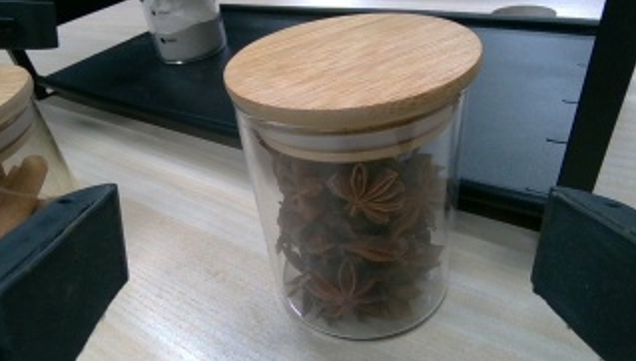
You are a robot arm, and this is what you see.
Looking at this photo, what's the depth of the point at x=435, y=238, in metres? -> Around 0.145 m
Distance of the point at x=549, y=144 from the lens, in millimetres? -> Around 225 mm
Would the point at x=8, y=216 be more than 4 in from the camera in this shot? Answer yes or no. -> Yes
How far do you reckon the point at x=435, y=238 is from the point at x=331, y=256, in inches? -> Around 1.4 in
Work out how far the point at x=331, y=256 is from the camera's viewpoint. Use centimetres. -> Around 13.8 cm
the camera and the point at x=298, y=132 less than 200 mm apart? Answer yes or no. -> Yes
